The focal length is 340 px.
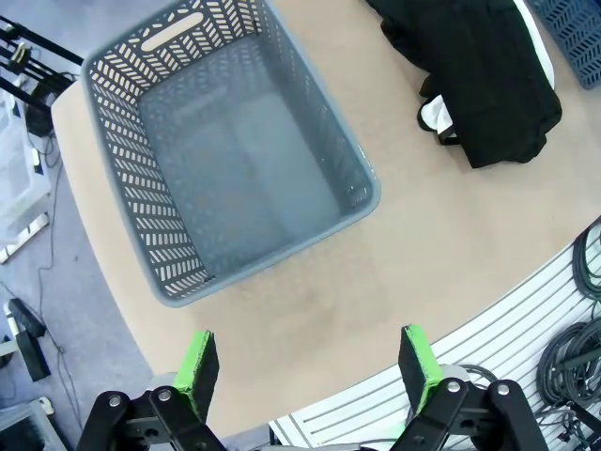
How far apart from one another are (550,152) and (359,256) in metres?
0.323

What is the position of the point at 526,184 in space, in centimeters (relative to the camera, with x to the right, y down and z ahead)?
(31.0, -5.8, 38.7)

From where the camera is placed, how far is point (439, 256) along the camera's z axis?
1.293 feet

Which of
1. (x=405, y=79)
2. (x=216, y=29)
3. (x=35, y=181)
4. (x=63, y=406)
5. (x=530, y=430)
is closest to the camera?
(x=530, y=430)

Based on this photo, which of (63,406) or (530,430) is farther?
(63,406)

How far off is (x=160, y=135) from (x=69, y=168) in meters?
0.168

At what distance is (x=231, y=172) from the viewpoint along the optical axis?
411mm

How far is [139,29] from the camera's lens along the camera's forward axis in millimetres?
311

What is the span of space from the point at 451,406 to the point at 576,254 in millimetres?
651

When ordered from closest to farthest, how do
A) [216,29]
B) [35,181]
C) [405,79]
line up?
[216,29]
[405,79]
[35,181]

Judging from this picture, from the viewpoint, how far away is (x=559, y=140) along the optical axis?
1.255ft

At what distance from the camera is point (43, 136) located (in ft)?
4.552

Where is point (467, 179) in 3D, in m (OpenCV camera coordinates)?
(0.215, -0.060, 0.393)

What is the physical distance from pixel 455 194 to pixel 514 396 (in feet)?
1.152

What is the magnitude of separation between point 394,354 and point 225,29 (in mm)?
467

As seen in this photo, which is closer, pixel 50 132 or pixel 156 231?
pixel 156 231

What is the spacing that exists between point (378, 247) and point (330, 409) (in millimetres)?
327

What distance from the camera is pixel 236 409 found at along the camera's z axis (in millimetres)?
406

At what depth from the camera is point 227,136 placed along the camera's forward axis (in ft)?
1.352

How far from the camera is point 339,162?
0.358m

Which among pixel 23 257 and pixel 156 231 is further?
pixel 23 257

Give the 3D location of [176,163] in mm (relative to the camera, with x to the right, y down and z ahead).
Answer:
(-158, -82, 416)

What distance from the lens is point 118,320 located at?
1336mm
